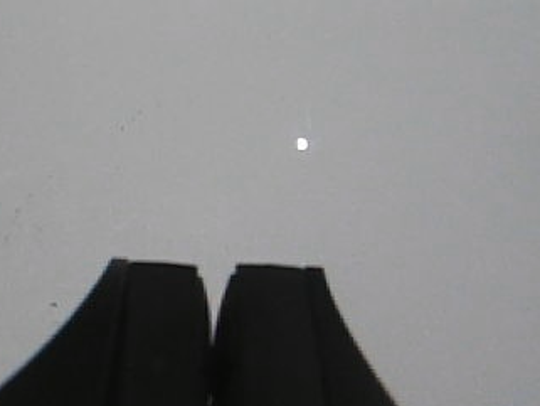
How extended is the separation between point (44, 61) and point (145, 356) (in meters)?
0.458

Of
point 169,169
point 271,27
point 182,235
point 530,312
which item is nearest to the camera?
point 530,312

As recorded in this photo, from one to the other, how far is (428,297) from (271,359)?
0.268 metres

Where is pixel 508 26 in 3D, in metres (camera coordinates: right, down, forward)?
(0.152, -0.113, 0.532)

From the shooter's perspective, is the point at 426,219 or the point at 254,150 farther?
the point at 254,150

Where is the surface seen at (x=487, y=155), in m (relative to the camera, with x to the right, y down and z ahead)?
(0.110, -0.024, 0.426)

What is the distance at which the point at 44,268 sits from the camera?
0.372 meters

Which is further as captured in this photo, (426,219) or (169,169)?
(169,169)

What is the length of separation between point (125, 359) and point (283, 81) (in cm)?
40.8

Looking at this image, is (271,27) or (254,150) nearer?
(254,150)

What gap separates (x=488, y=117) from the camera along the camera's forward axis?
0.453m

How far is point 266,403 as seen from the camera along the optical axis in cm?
8.7

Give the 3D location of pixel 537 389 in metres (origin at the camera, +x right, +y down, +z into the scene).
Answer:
(0.098, 0.068, 0.318)

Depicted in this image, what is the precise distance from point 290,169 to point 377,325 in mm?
110

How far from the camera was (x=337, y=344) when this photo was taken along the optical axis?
9.9 cm

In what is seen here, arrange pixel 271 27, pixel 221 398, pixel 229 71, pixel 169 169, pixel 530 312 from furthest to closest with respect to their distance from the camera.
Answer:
pixel 271 27, pixel 229 71, pixel 169 169, pixel 530 312, pixel 221 398

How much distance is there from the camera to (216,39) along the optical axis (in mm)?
534

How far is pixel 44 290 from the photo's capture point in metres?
0.362

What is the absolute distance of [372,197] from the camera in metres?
0.404

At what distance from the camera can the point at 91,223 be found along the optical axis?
395 millimetres

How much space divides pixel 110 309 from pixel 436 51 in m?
0.440

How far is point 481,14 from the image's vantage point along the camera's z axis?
54.5cm

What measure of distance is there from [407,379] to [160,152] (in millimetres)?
186
